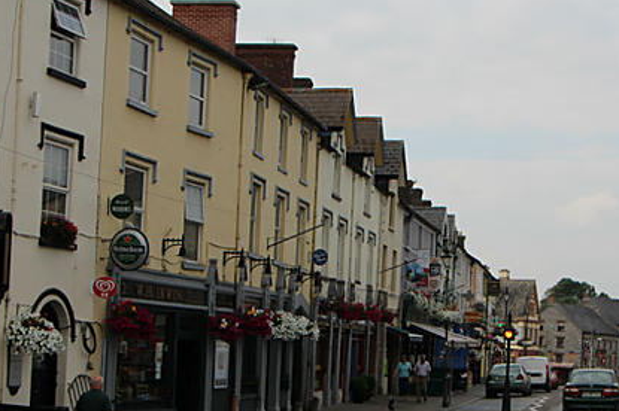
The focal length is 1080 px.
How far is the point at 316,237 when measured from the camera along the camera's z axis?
36.3 metres

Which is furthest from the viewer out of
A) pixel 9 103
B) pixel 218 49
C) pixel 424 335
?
pixel 424 335

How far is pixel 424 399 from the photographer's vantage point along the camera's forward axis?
44.7 meters

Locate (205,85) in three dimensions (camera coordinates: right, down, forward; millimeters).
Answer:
(-2547, -2922, 27025)

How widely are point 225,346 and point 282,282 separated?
191 inches

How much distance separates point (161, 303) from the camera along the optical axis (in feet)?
79.7

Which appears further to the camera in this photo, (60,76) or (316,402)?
(316,402)

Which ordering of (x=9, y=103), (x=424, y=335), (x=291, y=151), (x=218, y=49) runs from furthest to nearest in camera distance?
(x=424, y=335) → (x=291, y=151) → (x=218, y=49) → (x=9, y=103)

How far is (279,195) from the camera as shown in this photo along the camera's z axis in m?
32.1

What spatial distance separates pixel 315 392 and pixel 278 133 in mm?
9901

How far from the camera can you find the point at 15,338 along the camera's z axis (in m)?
19.0

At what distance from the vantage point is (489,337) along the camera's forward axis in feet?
231

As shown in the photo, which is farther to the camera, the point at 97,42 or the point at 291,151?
the point at 291,151

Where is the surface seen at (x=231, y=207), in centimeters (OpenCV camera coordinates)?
(-200, 7, 2818)

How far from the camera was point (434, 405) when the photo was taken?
41.2 metres

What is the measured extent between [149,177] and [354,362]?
21.0 meters

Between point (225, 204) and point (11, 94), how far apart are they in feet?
29.2

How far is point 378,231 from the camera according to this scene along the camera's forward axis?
4564 centimetres

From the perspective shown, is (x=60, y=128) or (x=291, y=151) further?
(x=291, y=151)

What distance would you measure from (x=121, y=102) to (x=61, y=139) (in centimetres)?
239

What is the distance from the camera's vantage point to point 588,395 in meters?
34.8

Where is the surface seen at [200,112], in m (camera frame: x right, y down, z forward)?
(-2.65, -2.26, 26.88)

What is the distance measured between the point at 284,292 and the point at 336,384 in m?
9.02
